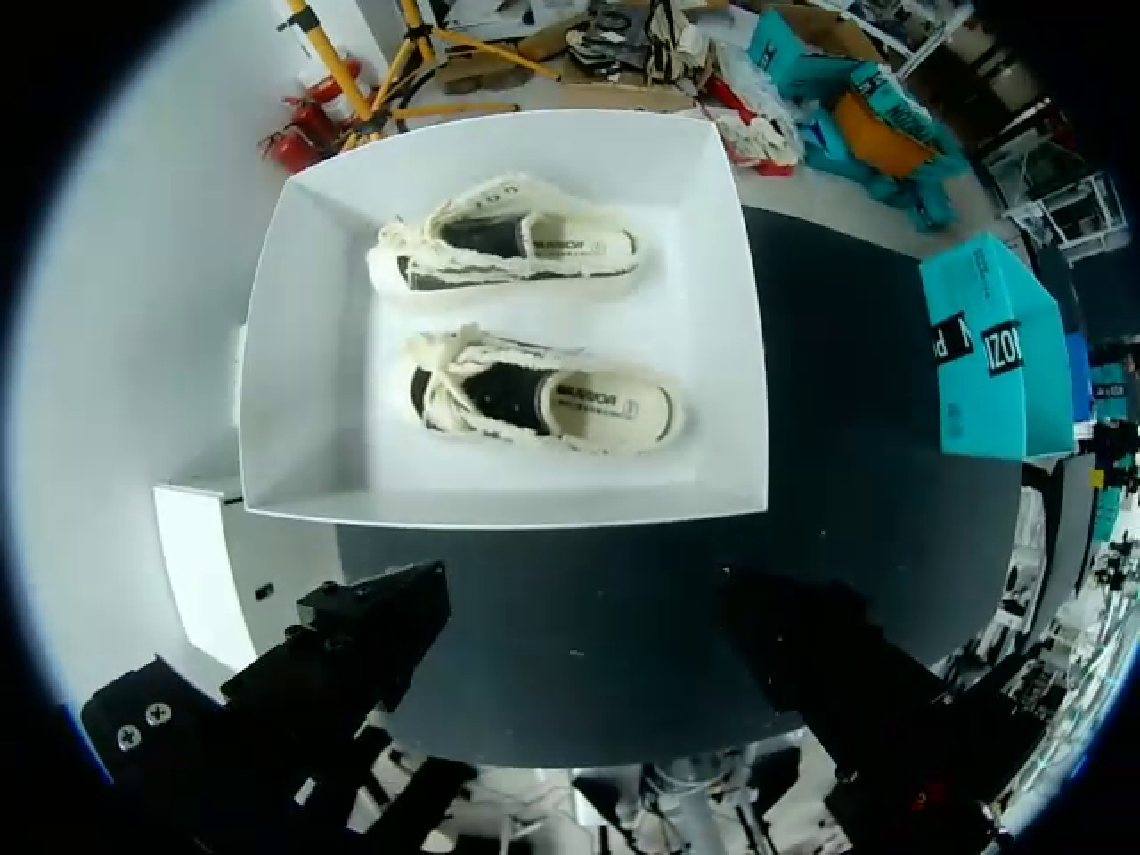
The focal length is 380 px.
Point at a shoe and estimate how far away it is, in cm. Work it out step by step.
Position in the image: (472, 383)
Opposite edges: (532, 444), (546, 347)
Apparent span = sqrt((546 - 532)**2 + (444 - 347)**2) = 98 px
Real span ~ 6.5 cm
Distance = focal length * real span / apparent span = 380 * 6.5 / 98 = 25.2 cm
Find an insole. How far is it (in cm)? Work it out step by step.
Position in the image: (611, 410)
Opposite edges: (608, 446), (612, 375)
Apparent span = sqrt((612 - 608)**2 + (446 - 375)**2) = 71 px
Real span ~ 5.9 cm
Distance = focal length * real span / apparent span = 380 * 5.9 / 71 = 31.6 cm
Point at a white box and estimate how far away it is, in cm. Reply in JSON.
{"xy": [330, 455], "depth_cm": 32.2}
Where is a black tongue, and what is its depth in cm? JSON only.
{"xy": [496, 236], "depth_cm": 27.8}
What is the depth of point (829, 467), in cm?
34.6
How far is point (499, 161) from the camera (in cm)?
25.2
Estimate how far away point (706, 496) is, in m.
0.264
